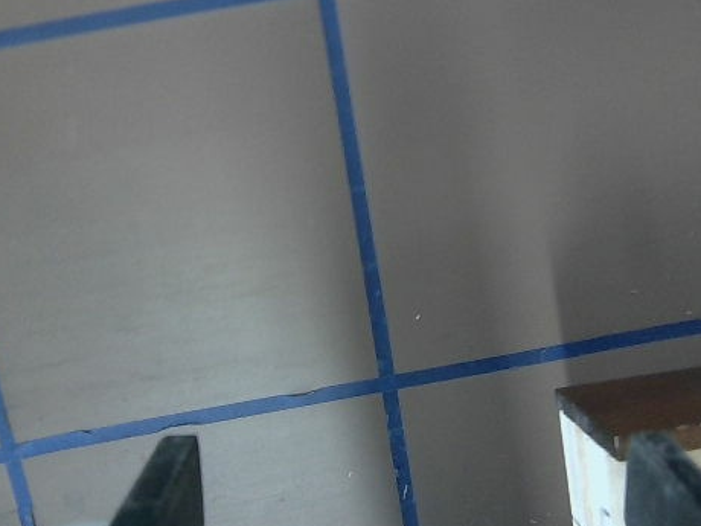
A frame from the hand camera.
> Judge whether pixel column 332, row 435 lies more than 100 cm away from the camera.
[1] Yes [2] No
2
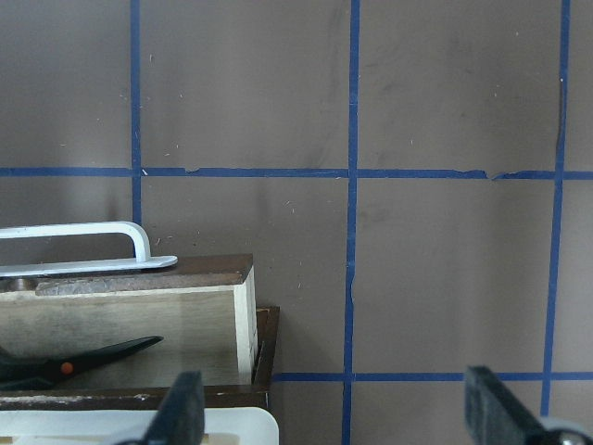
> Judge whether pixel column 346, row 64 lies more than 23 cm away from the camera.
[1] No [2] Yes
2
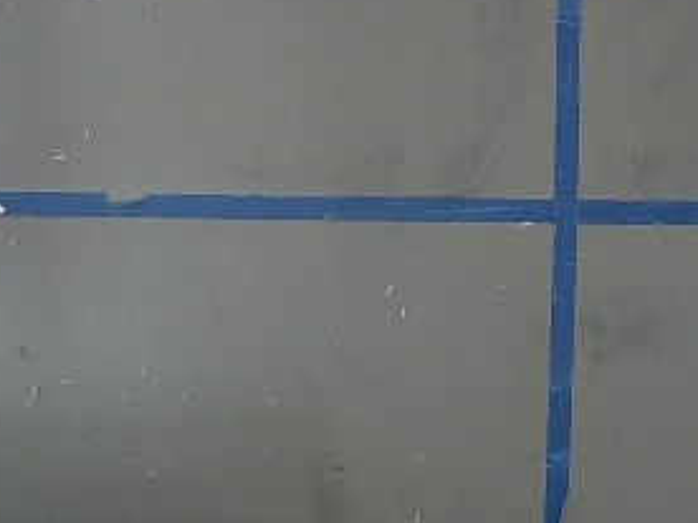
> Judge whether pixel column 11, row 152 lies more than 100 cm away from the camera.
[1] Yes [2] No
2
